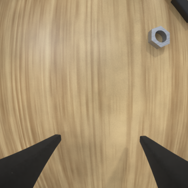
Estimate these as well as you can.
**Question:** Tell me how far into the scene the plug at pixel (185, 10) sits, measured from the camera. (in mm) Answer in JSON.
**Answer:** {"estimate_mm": 101}

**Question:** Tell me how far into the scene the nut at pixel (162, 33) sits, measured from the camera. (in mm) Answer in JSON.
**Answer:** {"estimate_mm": 113}

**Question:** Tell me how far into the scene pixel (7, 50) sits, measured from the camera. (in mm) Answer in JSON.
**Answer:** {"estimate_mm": 128}

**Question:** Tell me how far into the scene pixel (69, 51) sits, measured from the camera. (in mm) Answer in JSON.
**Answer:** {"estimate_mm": 125}

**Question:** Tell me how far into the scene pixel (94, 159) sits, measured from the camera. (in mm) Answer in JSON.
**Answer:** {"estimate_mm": 139}

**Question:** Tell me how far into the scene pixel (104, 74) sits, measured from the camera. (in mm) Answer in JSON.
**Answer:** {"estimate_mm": 127}

